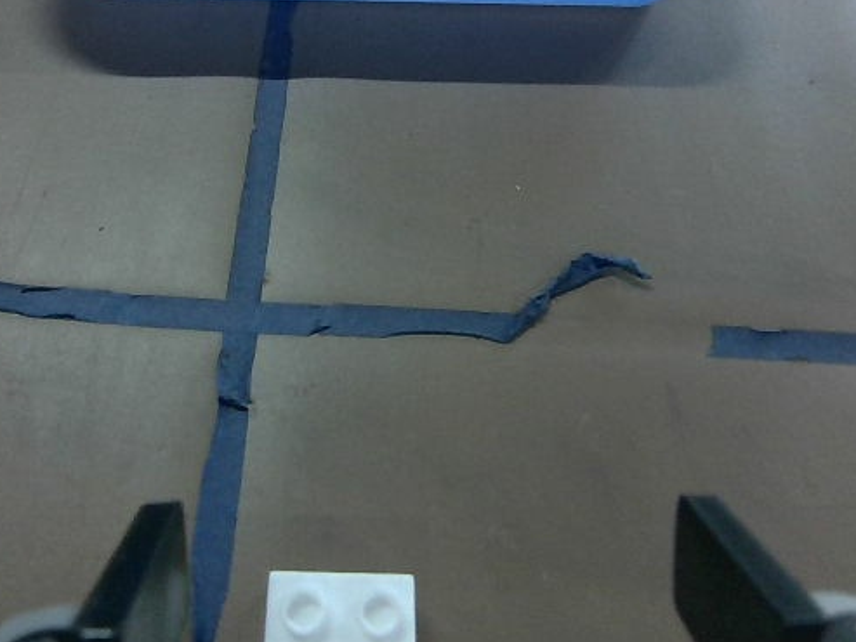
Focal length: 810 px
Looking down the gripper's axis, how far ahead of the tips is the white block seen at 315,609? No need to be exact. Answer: 1 cm
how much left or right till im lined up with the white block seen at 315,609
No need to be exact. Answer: Left by 2 cm
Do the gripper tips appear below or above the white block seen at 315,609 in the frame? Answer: Above
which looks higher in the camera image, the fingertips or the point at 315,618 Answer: The fingertips
